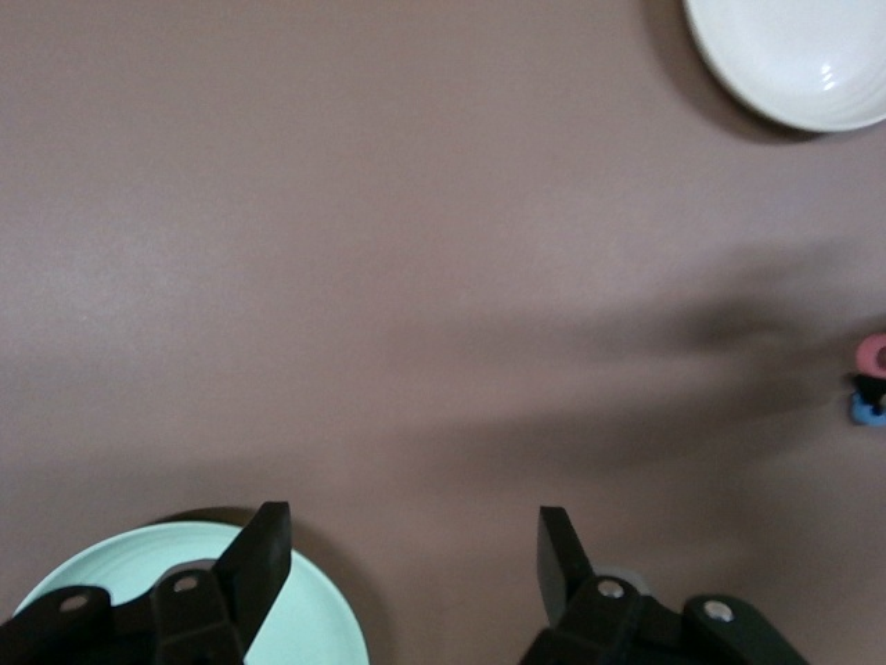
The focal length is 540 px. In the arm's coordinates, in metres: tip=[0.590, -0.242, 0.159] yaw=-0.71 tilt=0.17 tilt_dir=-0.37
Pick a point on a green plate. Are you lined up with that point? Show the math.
Green plate: at (312, 626)
Spot straight below the gripper: (389, 433)
Error right in the picture: about -0.050 m
Error up in the picture: about -0.115 m
Picture right, in the arm's axes = (cos(yaw), sin(yaw)) = (cos(-0.71), sin(-0.71)) = (0.758, -0.652)
Picture up, in the arm's axes = (-sin(yaw), cos(yaw)) = (0.652, 0.758)
Move = error right * picture right + error up * picture up = -0.050 * (0.758, -0.652) + (-0.115) * (0.652, 0.758) = (-0.113, -0.055) m
New position = tip + move = (0.590, -0.242) + (-0.113, -0.055) = (0.477, -0.297) m
Length of the move = sqrt((-0.113)^2 + (-0.055)^2) = 0.126 m
Lined up (within 0.02 m)? 0.126 >= 0.02, so no
